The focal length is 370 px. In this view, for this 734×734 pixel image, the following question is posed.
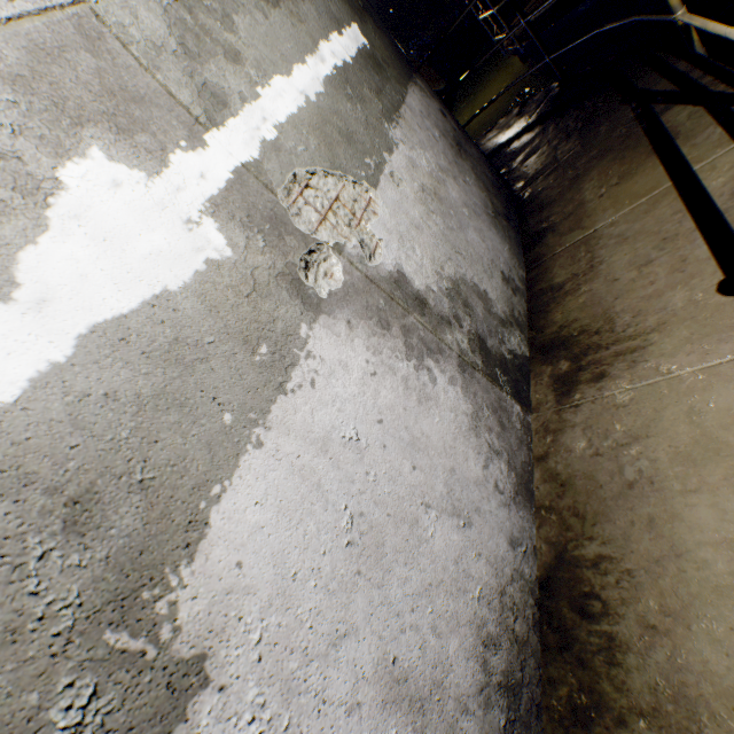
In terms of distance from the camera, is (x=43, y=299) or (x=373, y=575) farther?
(x=373, y=575)

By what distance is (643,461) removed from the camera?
1401 millimetres

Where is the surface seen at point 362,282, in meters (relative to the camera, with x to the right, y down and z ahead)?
(-0.02, -0.33, 1.45)

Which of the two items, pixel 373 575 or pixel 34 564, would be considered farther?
pixel 373 575

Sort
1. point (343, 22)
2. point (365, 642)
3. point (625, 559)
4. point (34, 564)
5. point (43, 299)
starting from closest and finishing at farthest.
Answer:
point (34, 564)
point (43, 299)
point (365, 642)
point (625, 559)
point (343, 22)

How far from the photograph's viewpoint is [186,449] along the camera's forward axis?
83 cm

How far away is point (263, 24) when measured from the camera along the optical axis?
1.56 meters

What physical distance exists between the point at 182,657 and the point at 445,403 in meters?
1.13

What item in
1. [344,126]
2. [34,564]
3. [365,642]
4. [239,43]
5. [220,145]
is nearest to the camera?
[34,564]

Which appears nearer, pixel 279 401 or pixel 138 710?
pixel 138 710

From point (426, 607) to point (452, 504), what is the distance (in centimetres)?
35

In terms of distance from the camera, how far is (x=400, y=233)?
176 cm

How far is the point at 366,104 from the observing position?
2.00 m

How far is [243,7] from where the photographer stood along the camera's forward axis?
1.49 meters

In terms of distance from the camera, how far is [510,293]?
2357mm

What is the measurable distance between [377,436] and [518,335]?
1.38 m

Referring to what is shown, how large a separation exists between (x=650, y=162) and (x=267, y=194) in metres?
2.41

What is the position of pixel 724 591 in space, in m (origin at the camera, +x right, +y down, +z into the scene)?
(1.03, 0.65, 1.06)

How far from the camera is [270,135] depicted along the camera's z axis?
4.52 ft

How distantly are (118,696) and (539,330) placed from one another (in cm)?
231

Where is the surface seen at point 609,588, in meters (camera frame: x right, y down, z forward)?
(0.84, 0.77, 1.27)

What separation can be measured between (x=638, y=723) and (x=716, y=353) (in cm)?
126

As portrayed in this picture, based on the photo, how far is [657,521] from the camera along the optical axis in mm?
1268
